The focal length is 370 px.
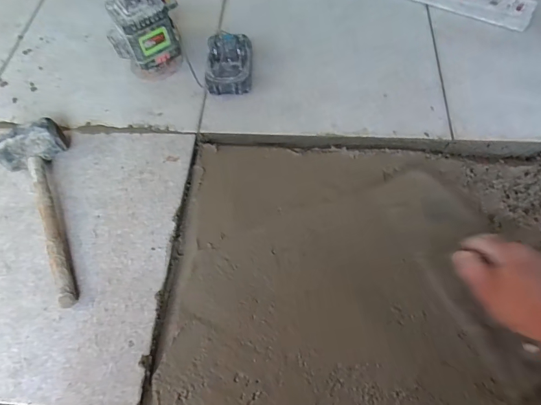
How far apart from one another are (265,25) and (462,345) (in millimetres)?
638

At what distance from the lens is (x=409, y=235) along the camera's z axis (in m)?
0.504

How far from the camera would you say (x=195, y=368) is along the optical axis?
43.2 cm

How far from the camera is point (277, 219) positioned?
524mm

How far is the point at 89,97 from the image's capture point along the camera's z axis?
0.649m

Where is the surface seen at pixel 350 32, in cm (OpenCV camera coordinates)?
(15.2, -32.4, 69.9)

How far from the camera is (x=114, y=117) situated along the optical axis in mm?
626

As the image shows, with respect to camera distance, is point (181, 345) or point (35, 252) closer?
point (181, 345)

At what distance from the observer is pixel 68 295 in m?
0.456

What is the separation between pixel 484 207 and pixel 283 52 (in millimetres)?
431

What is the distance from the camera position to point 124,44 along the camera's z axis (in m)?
0.608

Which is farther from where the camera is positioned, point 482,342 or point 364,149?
point 364,149

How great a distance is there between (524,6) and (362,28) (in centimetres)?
28.6

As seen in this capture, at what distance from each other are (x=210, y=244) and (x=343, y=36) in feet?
1.550

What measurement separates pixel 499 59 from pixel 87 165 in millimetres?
722

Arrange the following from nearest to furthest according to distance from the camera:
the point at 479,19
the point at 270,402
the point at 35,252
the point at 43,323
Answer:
the point at 270,402 < the point at 43,323 < the point at 35,252 < the point at 479,19

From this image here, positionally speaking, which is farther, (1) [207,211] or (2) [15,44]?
(2) [15,44]

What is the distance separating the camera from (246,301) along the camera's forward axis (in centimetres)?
47.2

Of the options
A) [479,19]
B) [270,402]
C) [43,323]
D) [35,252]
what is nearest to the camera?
[270,402]

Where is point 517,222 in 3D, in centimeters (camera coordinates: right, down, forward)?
(33.5, 2.7, 50.3)

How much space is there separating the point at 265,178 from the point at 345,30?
35.8 centimetres

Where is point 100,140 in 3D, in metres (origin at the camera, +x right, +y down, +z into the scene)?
(-0.283, -0.103, 0.606)

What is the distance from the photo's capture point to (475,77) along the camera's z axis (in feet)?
2.062
